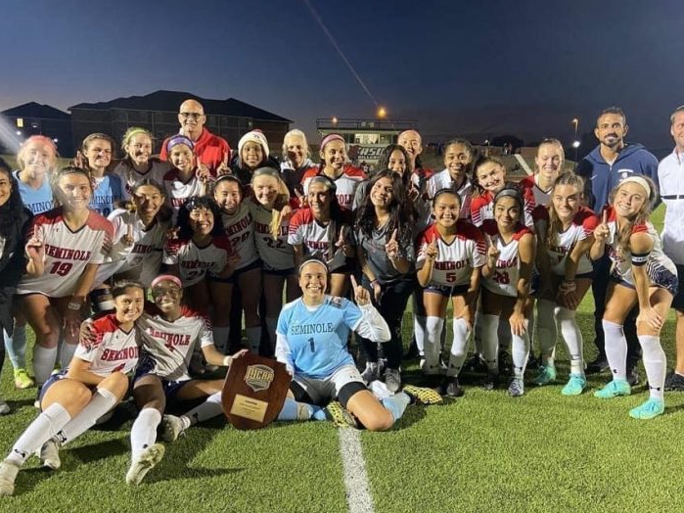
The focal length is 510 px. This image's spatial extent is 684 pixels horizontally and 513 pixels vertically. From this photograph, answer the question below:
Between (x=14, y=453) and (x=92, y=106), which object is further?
(x=92, y=106)

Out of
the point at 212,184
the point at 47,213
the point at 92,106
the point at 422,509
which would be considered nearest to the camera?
the point at 422,509

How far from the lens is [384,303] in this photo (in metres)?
4.01

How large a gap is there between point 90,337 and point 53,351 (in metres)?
0.72

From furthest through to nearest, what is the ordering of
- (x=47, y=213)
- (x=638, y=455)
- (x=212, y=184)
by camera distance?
(x=212, y=184), (x=47, y=213), (x=638, y=455)

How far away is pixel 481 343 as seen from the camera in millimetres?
4169

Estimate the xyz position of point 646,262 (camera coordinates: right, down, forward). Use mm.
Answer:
(2072, 43, 3458)

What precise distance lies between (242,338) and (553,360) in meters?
2.84

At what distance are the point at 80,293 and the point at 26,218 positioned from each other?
0.61 m

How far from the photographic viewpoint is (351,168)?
15.3ft

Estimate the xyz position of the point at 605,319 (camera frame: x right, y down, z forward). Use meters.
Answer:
(1.96, 0.47, 3.79)

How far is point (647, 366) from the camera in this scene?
3483 mm

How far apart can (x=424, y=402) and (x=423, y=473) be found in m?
0.92

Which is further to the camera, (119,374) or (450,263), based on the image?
(450,263)

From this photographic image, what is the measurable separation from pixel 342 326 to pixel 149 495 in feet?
5.20

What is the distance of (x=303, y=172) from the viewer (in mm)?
4928

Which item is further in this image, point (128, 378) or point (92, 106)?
point (92, 106)

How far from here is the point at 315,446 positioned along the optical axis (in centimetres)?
301

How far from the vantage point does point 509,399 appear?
3.71 meters

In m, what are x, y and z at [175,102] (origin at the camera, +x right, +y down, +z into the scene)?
(-16.03, -14.86, 49.90)

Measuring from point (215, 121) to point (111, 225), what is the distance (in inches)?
1877

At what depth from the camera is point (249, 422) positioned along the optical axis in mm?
3209

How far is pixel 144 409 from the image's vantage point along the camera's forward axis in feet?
9.77
